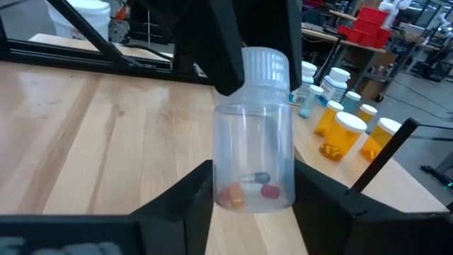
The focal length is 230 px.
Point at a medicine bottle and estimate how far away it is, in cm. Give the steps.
Location: (252, 122)
Opposite edges: (254, 47), (254, 212)
Size in the image = 212 - 47 = 165 px
Actual size ≈ 6.2 cm
Distance from the camera = focal length * actual size / size in the image = 230 * 6.2 / 165 = 8.6 cm
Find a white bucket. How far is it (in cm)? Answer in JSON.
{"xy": [98, 10], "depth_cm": 184.9}
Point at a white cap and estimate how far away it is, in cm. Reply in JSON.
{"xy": [350, 121], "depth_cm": 33.1}
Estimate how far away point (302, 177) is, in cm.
8.6
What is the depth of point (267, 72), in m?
0.087
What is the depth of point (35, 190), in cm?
25.0
